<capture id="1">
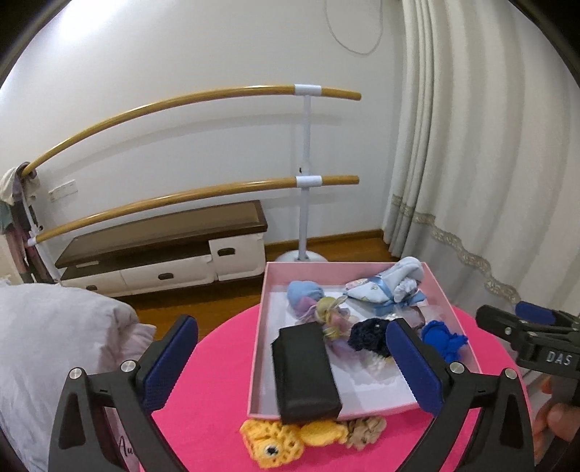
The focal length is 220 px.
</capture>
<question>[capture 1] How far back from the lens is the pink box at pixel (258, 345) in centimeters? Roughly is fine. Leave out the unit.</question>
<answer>26</answer>
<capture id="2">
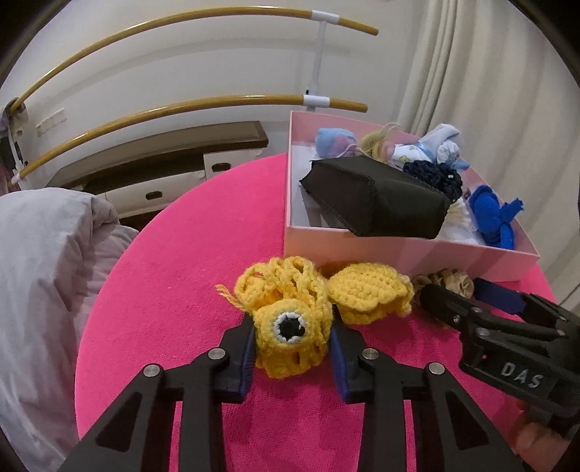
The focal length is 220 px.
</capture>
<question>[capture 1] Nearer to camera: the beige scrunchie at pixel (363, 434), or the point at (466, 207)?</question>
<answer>beige scrunchie at pixel (363, 434)</answer>
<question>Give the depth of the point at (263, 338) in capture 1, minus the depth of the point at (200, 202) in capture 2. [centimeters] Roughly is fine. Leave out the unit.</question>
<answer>11</answer>
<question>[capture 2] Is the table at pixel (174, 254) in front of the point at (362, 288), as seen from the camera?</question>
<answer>no</answer>
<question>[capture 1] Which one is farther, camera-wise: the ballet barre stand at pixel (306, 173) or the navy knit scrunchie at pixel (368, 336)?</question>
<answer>ballet barre stand</answer>
